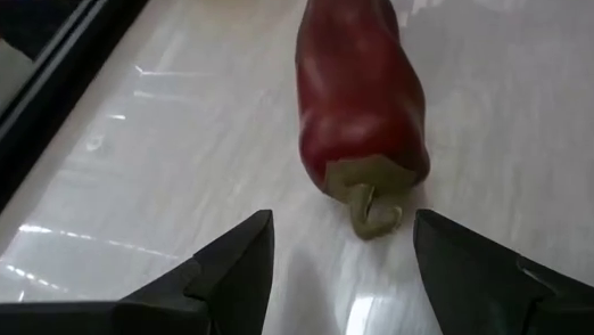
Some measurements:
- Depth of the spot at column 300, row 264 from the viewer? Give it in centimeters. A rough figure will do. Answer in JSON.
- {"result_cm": 13}
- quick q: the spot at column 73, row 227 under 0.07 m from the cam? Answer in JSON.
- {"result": false}
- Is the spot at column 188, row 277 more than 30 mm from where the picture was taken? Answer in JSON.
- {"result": true}
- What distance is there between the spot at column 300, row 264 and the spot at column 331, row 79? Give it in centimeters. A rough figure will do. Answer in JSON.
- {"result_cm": 6}
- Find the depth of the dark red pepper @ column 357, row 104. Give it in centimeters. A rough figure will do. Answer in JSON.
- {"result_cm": 10}
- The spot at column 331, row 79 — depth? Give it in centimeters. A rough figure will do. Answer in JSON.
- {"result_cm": 11}
